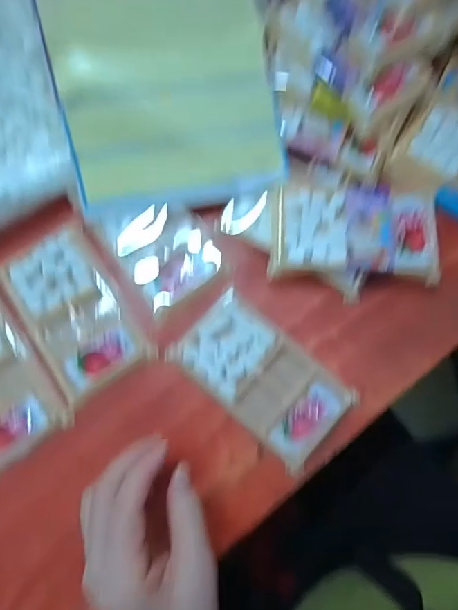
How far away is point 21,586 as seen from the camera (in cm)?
31.2

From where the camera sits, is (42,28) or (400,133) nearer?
(42,28)

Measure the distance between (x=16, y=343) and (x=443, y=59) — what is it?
0.443 m

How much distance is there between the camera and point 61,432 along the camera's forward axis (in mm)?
329

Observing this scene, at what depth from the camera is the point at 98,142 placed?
0.345 m

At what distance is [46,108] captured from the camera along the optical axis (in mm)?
353

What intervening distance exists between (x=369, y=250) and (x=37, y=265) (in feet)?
0.892

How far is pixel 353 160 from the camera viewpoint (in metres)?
0.356

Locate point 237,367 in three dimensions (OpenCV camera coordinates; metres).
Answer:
(0.007, 0.050, 0.333)

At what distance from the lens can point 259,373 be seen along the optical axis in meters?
0.333

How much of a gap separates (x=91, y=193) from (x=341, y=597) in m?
0.407

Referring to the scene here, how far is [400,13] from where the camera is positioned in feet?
1.065

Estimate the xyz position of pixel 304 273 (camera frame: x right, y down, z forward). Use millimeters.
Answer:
(62, -26, 340)

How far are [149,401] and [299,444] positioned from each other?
0.402 feet

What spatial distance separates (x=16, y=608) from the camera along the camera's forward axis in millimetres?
308

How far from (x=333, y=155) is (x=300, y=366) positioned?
18.2 centimetres

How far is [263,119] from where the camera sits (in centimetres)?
35.6

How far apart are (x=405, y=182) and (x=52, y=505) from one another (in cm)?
39.0

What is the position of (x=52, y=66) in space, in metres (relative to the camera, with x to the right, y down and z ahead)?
(-0.135, -0.183, 0.321)

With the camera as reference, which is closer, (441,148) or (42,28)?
(42,28)
